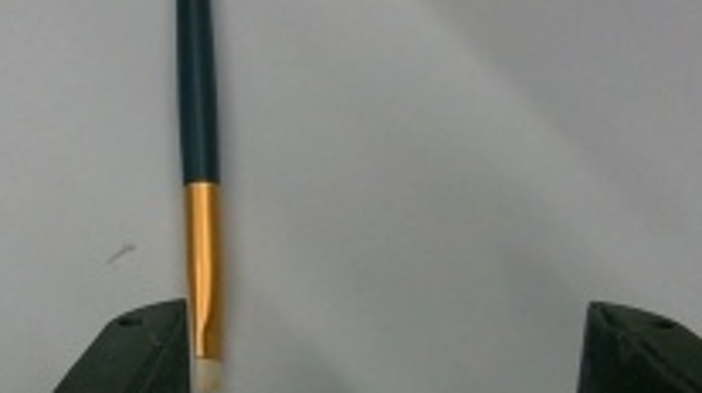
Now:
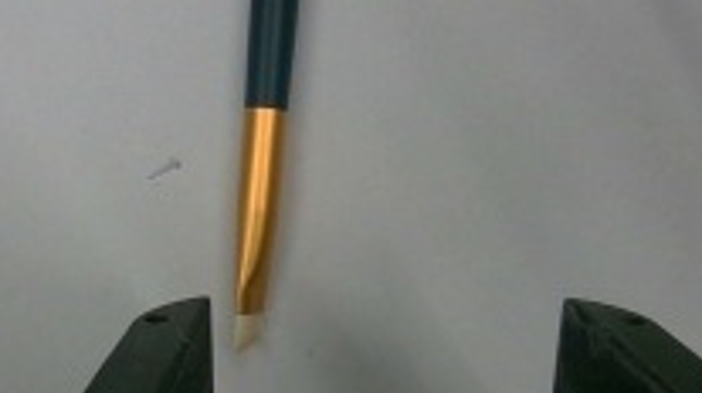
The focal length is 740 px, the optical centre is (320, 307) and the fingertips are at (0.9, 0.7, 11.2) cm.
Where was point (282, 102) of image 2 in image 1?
[213, 176]
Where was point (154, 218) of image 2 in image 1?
[113, 294]
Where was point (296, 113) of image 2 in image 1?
[229, 188]
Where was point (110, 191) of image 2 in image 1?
[72, 277]
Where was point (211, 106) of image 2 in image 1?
[158, 197]
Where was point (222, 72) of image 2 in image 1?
[164, 167]
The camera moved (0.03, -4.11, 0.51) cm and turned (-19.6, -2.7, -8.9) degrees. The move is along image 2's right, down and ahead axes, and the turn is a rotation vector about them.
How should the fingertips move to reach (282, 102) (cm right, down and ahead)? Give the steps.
Match in image 1: (213, 176)
Lens distortion: small
With the camera's turn undone = (213, 176) rotated by (19.6, 2.7, 8.9) degrees = (282, -127)
Parallax in y = -127 - 102 = -229 px
Pixels from centre = -127 - 307 = -434 px
Depth = (focal length * move down - pixels from centre * move ahead) / parallax = (740 * (-4.11) - (-434) * 0.51) / (-229) = (-3041.4 - (-221.34)) / (-229) = -2820.06 / (-229) = 12.3 cm
Right of the camera = (x - centre x) * depth / focal length = (282 - 320) * 12.3 / 740 = -0.6 cm
Down from the camera = (y - centre y) * depth / focal length = (102 - 307) * 12.3 / 740 = -3.4 cm
From the fingertips = (right, down, depth) - fingertips = (-0.6, -3.4, 12.3) - (0.9, 0.7, 11.2) = (-1.5, -4.1, 1.1) cm
If I closed now, would that point be between the fingertips? no
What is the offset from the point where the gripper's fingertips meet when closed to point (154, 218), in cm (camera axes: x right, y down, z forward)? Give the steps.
Match in image 1: (113, 294)
Lens distortion: small
With the camera's turn undone = (113, 294) rotated by (19.6, 2.7, 8.9) degrees = (162, -1)
Parallax in y = -1 - 218 = -219 px
Pixels from centre = -1 - 307 = -308 px
Depth = (focal length * move down - pixels from centre * move ahead) / parallax = (740 * (-4.11) - (-308) * 0.51) / (-219) = (-3041.4 - (-157.08)) / (-219) = -2884.32 / (-219) = 13.2 cm
Right of the camera = (x - centre x) * depth / focal length = (154 - 320) * 13.2 / 740 = -3.0 cm
Down from the camera = (y - centre y) * depth / focal length = (218 - 307) * 13.2 / 740 = -1.6 cm
From the fingertips = (right, down, depth) - fingertips = (-3.0, -1.6, 13.2) - (0.9, 0.7, 11.2) = (-3.9, -2.3, 2.0) cm
If I closed now, would that point be between the fingertips? no
